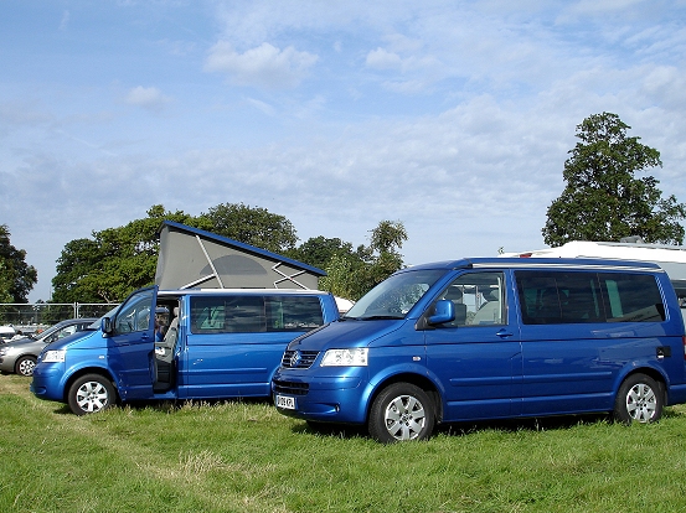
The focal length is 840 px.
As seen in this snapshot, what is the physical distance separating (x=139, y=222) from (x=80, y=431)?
54768 millimetres

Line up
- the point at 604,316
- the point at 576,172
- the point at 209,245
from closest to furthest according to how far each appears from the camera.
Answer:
the point at 604,316, the point at 209,245, the point at 576,172

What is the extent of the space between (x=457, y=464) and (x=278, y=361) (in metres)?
6.04

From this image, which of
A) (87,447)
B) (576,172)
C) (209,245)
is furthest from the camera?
(576,172)

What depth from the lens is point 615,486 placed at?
6.61 m

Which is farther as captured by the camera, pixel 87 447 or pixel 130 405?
pixel 130 405

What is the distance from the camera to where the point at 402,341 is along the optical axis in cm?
926

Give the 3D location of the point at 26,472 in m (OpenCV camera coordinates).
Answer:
(-2.74, 1.87, 7.31)

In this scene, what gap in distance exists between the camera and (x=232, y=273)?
1798cm

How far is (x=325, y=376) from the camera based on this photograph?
29.8ft

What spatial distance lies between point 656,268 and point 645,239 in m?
35.9

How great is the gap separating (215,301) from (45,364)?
2.67 metres

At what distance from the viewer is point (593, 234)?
147 ft

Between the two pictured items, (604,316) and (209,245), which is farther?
(209,245)

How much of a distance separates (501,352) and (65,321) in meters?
17.3

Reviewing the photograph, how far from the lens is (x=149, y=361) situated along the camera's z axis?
40.9ft

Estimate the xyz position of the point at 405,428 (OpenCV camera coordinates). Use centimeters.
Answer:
(67, 186, 912)

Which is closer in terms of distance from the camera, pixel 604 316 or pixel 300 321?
pixel 604 316

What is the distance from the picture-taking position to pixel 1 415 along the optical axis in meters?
12.1

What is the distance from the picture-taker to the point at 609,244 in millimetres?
16660

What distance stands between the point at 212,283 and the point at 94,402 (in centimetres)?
544

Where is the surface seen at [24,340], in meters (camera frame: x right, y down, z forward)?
(-8.87, 2.33, 23.50)

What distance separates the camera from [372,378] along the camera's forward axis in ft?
29.6
